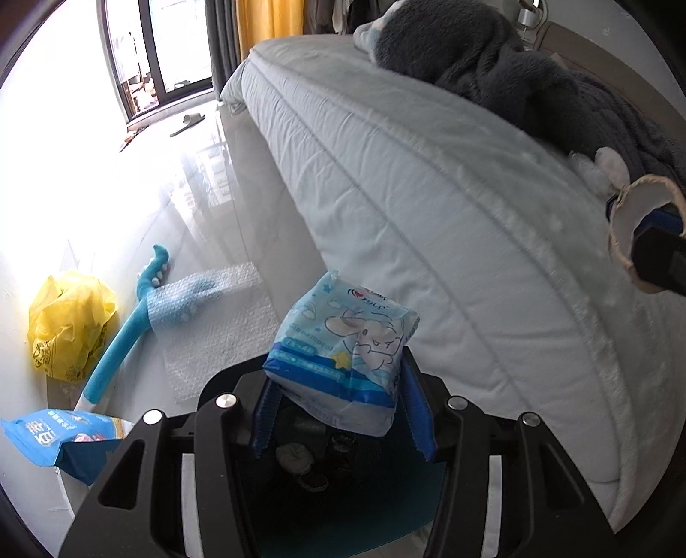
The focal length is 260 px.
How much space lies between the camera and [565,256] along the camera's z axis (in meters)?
0.119

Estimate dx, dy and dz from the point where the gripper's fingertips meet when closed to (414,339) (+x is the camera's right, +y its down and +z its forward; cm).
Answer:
(6.5, 1.3, 9.3)

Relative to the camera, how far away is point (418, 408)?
82 mm

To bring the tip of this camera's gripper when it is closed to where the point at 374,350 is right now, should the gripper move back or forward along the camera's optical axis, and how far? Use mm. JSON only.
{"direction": "back", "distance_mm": 25}

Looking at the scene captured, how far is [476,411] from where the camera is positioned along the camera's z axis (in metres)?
0.069

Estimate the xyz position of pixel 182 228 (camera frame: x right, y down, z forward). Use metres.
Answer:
(-0.494, -0.175, 0.703)

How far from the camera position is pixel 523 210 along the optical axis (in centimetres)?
14.1

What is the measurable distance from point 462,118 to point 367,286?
0.679 ft

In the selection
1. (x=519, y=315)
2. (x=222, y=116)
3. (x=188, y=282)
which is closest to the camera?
(x=519, y=315)

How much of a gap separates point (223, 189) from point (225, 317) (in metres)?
0.485

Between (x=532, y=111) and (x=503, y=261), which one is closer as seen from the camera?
(x=503, y=261)

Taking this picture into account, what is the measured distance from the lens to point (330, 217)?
314 millimetres

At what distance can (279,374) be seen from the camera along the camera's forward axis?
8.9cm

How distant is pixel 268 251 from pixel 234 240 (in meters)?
0.114

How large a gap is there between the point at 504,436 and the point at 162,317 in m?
0.641

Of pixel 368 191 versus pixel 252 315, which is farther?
pixel 252 315

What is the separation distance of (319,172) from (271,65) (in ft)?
1.385

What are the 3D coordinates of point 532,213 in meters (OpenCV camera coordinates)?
(0.128, -0.047, 0.138)

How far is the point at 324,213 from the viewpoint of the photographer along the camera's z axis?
330mm

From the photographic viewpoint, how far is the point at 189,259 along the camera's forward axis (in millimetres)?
643

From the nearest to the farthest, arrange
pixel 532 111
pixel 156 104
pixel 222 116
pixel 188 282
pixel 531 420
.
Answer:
pixel 531 420, pixel 532 111, pixel 188 282, pixel 222 116, pixel 156 104

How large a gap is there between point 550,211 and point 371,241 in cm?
16.1

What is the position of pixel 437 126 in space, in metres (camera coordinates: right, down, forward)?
(0.087, -0.143, 0.196)

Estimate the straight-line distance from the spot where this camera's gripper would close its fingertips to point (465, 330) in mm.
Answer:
97

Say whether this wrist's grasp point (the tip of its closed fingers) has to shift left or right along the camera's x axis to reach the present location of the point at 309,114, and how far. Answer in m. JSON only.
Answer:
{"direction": "left", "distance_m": 0.045}

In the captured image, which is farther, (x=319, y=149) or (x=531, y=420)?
(x=319, y=149)

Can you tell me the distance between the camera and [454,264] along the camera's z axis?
0.173 meters
